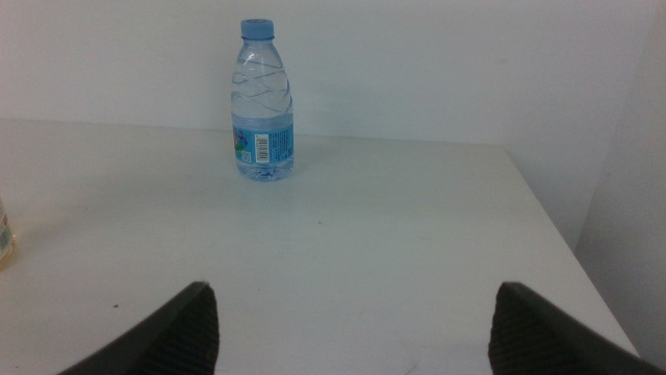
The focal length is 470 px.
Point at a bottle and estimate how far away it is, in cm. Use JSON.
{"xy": [262, 108], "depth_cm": 48.5}
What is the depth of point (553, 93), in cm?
61.5
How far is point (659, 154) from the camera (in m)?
0.546
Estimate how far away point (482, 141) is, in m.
0.653
